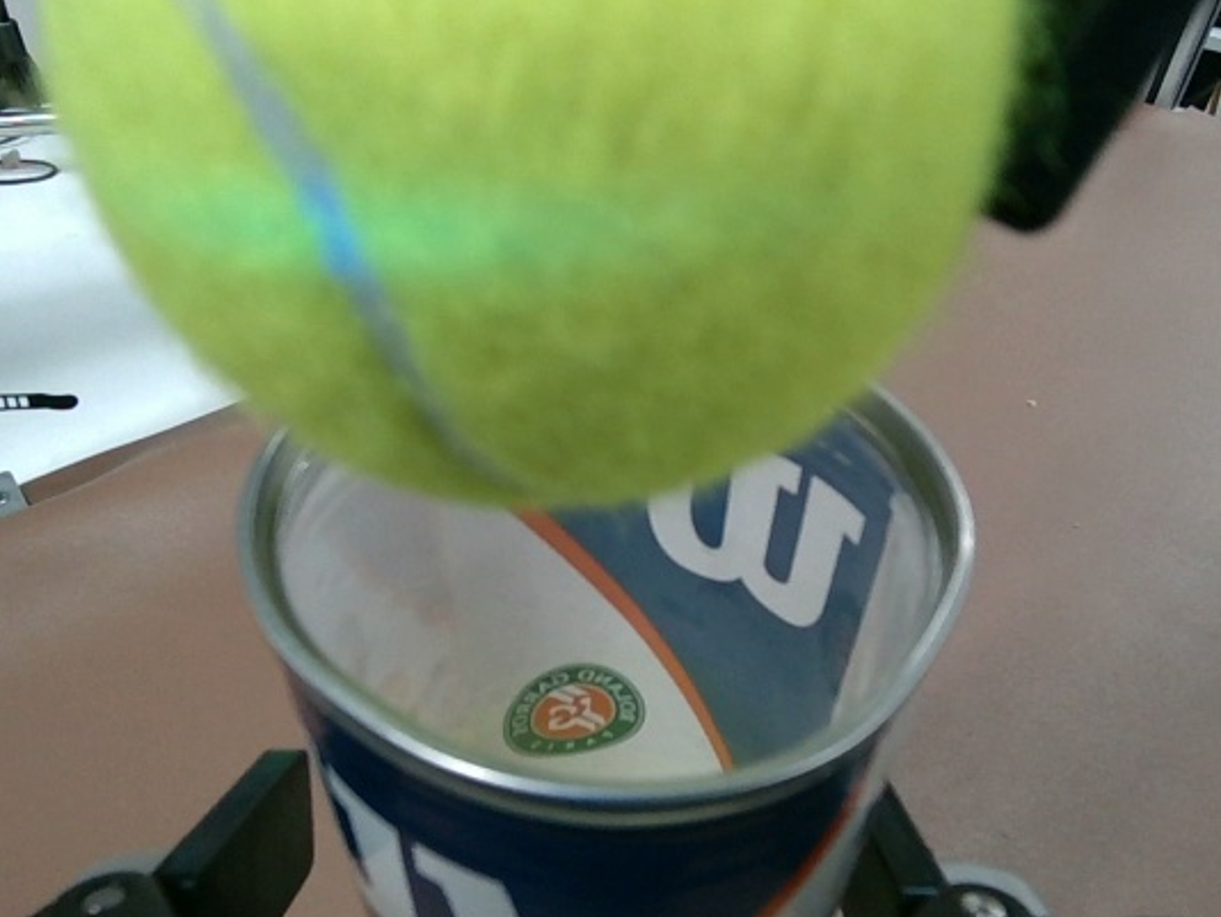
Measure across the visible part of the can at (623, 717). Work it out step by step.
Physical size ≈ 6.6 cm
Opposite edges: (313, 740), (906, 697)
Size in pixels = √((906 - 313)² + (740 - 697)²) = 595 px
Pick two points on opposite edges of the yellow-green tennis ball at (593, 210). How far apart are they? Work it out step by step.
Physical size ≈ 7.6 cm
Opposite edges: (104, 210), (975, 210)
Size in pixels = 975 - 104 = 871 px
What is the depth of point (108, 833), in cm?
27.1
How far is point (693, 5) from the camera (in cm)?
6.1
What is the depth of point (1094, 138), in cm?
8.6
